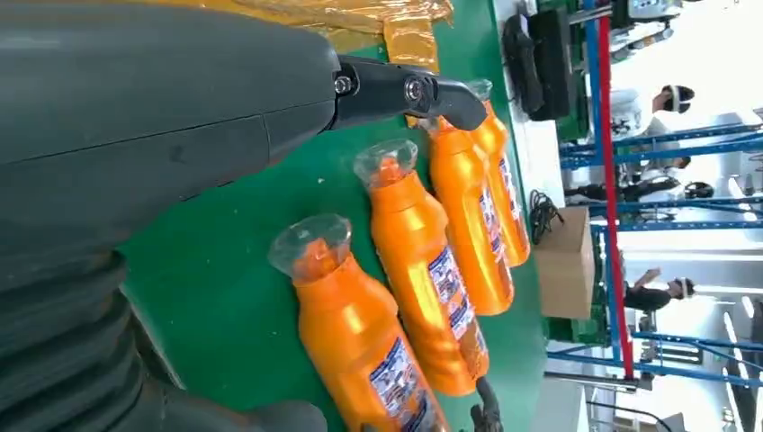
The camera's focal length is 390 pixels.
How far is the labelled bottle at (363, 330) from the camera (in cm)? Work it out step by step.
Physical size ≈ 7.3 cm
Opposite edges: (308, 354), (396, 316)
Size in the image = √((396 - 308)² + (354 - 316)²) = 96 px
Depth = focal length · physical size / size in the image = 390 · 7.3 / 96 = 29.7 cm
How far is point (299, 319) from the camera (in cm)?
29.6
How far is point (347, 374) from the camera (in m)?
0.285
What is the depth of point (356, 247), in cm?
37.1
